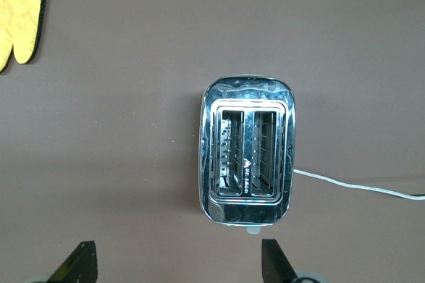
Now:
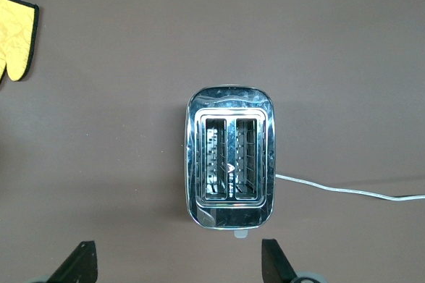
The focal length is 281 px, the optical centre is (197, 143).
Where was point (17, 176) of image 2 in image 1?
[25, 162]
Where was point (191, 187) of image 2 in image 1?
[205, 182]
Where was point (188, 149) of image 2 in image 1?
[203, 142]
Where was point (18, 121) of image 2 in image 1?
[25, 106]
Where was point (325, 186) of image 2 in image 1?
[341, 182]
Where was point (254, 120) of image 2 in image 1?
[273, 113]
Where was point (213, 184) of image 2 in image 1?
[225, 177]
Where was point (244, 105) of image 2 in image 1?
[263, 97]
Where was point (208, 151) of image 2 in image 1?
[222, 143]
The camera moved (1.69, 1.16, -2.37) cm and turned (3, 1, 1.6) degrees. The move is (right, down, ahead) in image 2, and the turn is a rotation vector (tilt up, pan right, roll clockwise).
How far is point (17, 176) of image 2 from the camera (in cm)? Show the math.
Match in image 1: (25, 162)
Lens distortion: small
Corrected for the turn = (25, 162) rotated by (-3, -1, -1.6) degrees = (18, 182)
Parallax in y = 182 − 176 = 6 px, too small to triangulate
Estimated depth ≈ 65.8 cm
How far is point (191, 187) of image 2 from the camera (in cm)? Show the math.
Match in image 1: (205, 182)
Lens distortion: small
Corrected for the turn = (205, 182) rotated by (-3, -1, -1.6) degrees = (201, 197)
Parallax in x = 201 − 191 = 10 px
Pixels from centre = 201 − 197 = 4 px
Depth = (focal length × move right − pixels from centre × move ahead) ÷ parallax = (281 × 1.69 − 4 × (-2.37)) ÷ 10 = (474.89 − (-9.48)) ÷ 10 = 484.37 ÷ 10 = 48.4 cm
